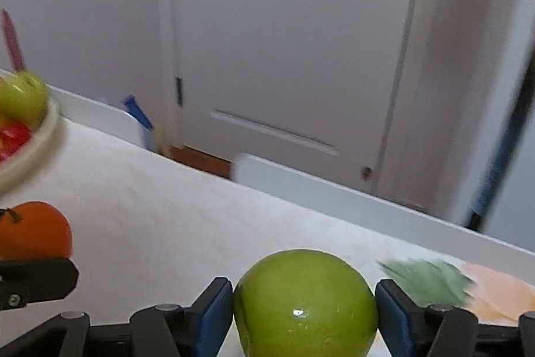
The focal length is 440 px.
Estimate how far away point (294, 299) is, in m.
0.12
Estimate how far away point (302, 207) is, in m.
0.35
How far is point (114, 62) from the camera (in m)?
1.24
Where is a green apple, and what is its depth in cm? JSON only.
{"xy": [306, 316], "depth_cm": 11.8}
